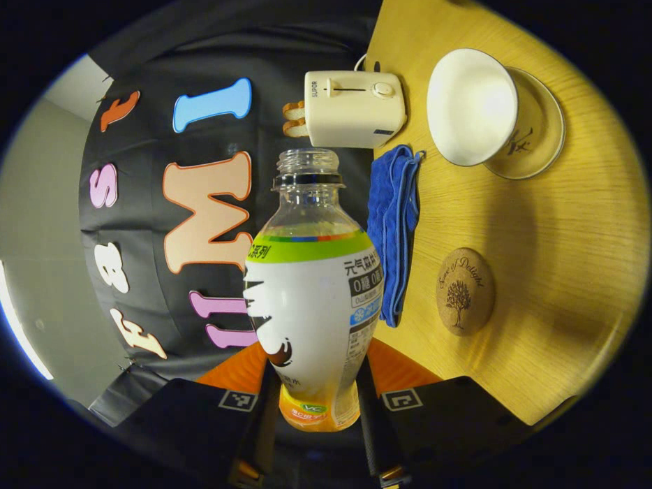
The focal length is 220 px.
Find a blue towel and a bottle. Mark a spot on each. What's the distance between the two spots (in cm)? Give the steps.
Blue towel: pixel (393, 230), depth ≈ 30.3 cm
Bottle: pixel (313, 300), depth ≈ 7.2 cm
Gap in the image plane ≈ 11.4 cm
Depth gap = 30.3 - 7.2 = 23.1 cm
Total distance = sqrt(gap in the image plane^2 + depth gap^2) = sqrt(11.4^2 + 23.1^2) = 25.8 cm
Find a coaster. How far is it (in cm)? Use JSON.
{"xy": [465, 290], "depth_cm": 16.6}
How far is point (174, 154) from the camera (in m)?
0.558
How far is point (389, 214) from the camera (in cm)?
30.5
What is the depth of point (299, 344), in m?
0.076
